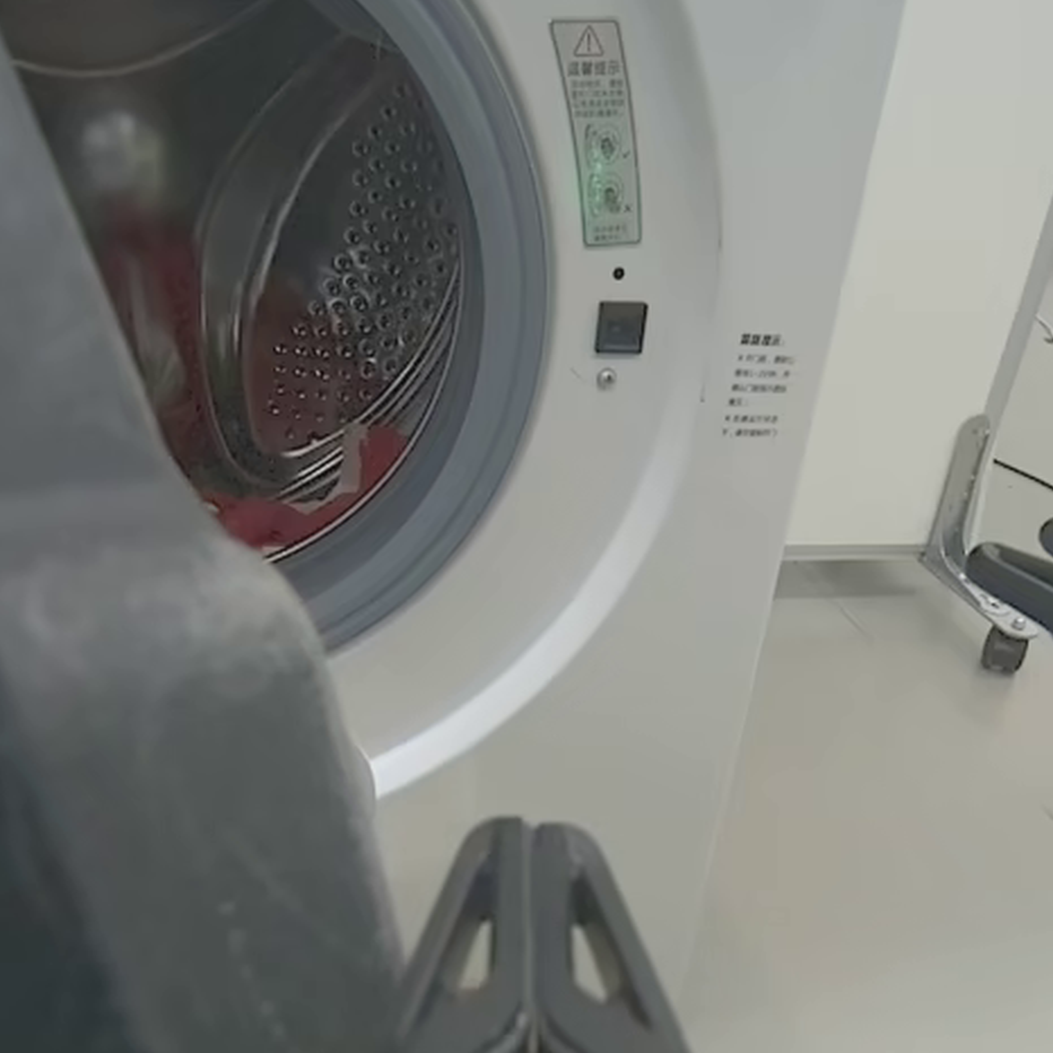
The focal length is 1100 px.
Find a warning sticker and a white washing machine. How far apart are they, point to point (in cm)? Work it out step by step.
Warning sticker: pixel (586, 39), depth ~ 37.6 cm
White washing machine: pixel (455, 111), depth ~ 37.3 cm
Gap in the image plane ~ 5.3 cm
Depth gap = 37.6 - 37.3 = 0.3 cm
Straight-line distance = sqrt(gap in the image plane**2 + depth gap**2) = sqrt(5.3**2 + 0.3**2) = 5.3 cm
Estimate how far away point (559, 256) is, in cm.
41.8
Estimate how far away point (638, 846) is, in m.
0.595
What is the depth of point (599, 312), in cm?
43.6
